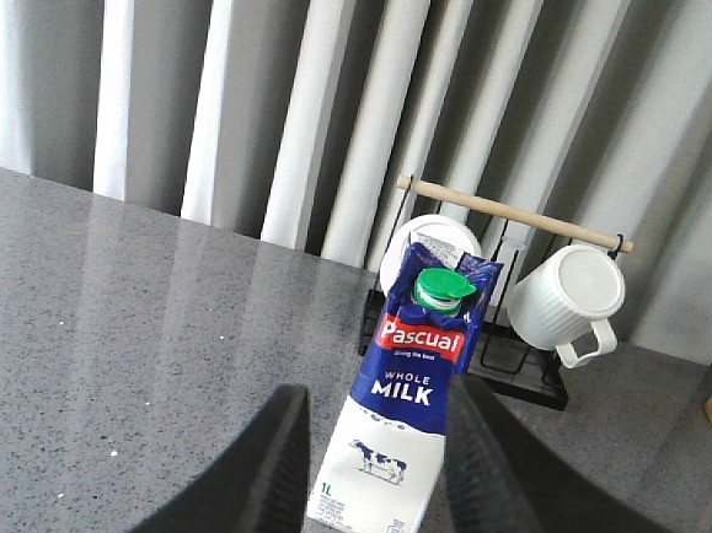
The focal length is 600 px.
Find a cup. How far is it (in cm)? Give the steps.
Location: (567, 300)
Opposite edges: (531, 344), (620, 272)
Apparent span = √((620 − 531)² + (344 − 272)²) = 114 px
True span ≈ 11.5 cm
Distance = focal length × true span ÷ apparent span = 600 × 11.5 ÷ 114 = 60.5 cm
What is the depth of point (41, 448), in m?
0.409
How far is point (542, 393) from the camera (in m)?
0.633
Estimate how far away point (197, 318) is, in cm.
59.6
